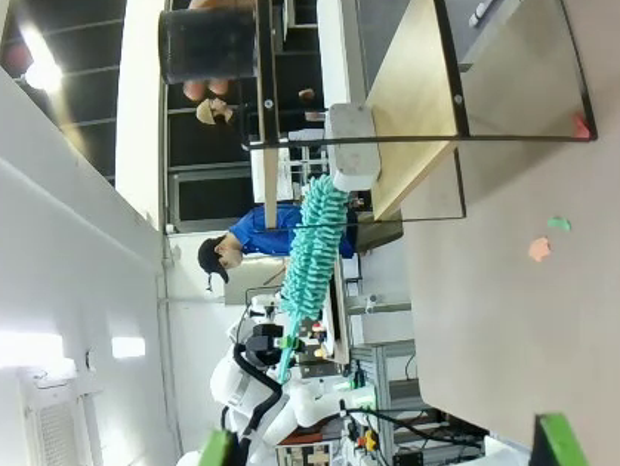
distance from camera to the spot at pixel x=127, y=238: 4.82 m
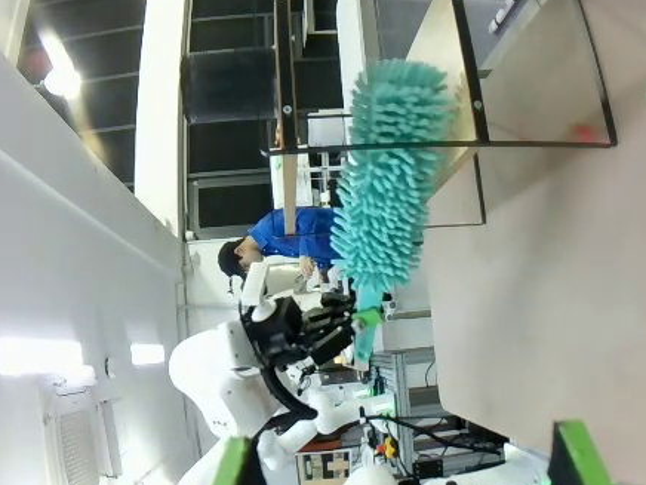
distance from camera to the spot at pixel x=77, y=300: 3.23 m
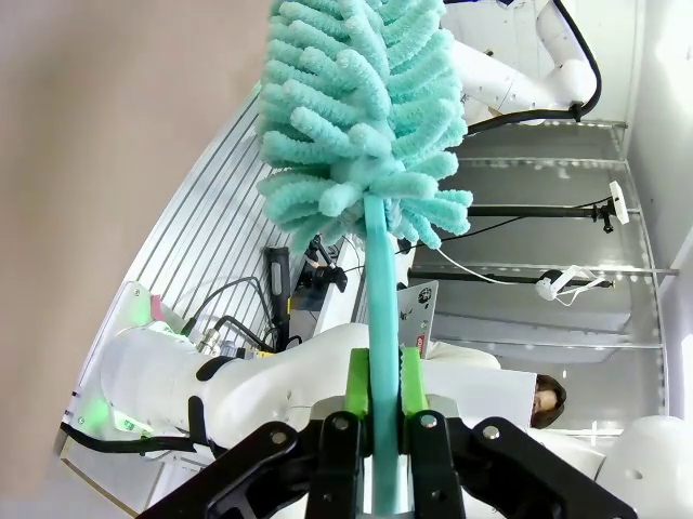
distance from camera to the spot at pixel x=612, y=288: 2.52 m
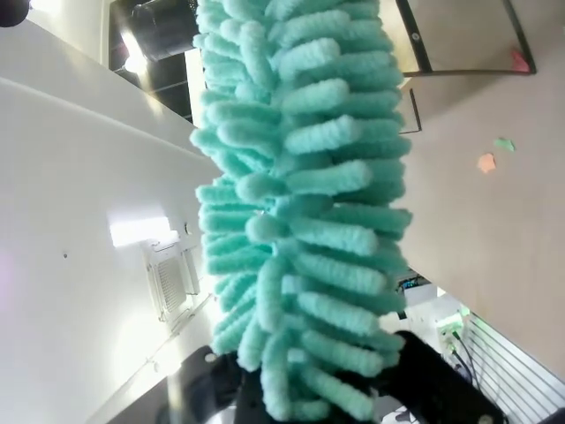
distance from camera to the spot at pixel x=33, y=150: 1.46 m
